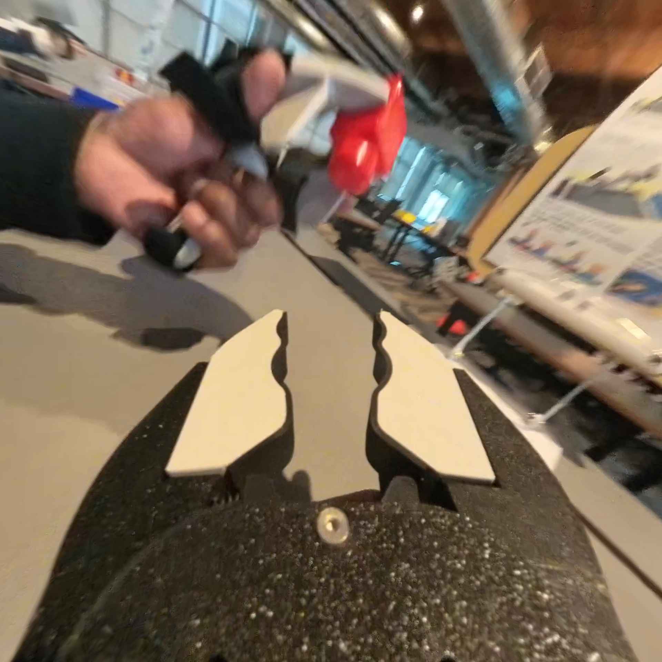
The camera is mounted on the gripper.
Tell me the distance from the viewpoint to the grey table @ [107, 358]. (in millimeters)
Somewhere near 202 mm.

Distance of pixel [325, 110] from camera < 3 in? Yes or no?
no

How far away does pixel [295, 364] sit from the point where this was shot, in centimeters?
Approximately 29.0 cm.

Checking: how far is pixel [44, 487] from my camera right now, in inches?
The camera is 5.2 in from pixel [44, 487].

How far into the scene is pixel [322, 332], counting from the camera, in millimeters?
Pixel [322, 332] sits about 368 mm away.

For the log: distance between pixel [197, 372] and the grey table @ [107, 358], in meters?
Around 0.167 m, point to point.

